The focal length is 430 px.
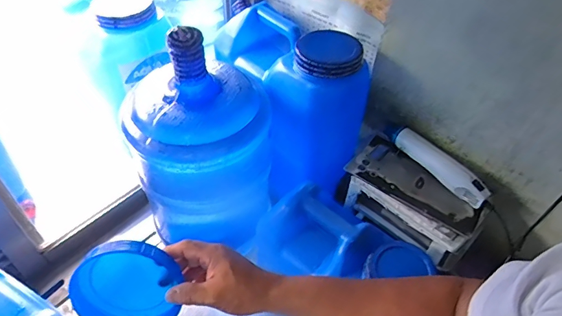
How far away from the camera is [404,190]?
2.583 feet

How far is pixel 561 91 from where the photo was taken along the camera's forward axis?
63.3 centimetres

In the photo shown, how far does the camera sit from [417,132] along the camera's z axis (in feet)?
2.739

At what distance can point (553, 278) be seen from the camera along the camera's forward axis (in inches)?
10.92

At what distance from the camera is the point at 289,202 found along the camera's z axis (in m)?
0.745

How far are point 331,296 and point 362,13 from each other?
56.9 centimetres

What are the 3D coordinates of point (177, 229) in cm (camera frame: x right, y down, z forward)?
(-22.5, 15.5, 92.3)

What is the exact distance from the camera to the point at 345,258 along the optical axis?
2.254ft

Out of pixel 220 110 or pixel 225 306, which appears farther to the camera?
pixel 220 110

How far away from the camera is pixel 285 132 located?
0.841 m

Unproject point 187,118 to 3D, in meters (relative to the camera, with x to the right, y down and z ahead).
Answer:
(-0.151, -0.064, 0.690)

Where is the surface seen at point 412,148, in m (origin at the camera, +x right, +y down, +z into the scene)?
(0.254, -0.018, 0.823)

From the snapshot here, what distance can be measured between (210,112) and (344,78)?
25.3cm

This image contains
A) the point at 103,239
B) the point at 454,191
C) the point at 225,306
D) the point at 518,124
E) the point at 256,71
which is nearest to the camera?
the point at 225,306

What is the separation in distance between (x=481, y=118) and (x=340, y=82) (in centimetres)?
24.7

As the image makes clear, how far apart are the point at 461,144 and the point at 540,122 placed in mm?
151

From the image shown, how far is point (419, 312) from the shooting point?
1.451ft

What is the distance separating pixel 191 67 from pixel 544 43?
53.6 centimetres

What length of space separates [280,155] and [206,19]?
43.9 cm

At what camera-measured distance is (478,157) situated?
77.8 cm

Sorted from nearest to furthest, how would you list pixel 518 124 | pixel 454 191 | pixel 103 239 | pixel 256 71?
pixel 518 124, pixel 454 191, pixel 256 71, pixel 103 239

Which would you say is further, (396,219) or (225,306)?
(396,219)
